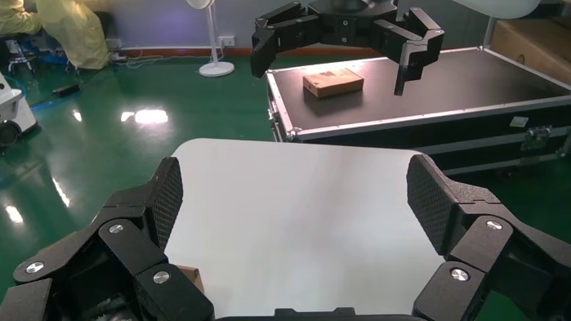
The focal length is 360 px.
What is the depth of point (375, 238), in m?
0.591
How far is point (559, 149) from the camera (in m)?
1.665
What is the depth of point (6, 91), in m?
2.483
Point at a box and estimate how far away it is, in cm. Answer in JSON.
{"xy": [334, 82], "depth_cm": 169.0}
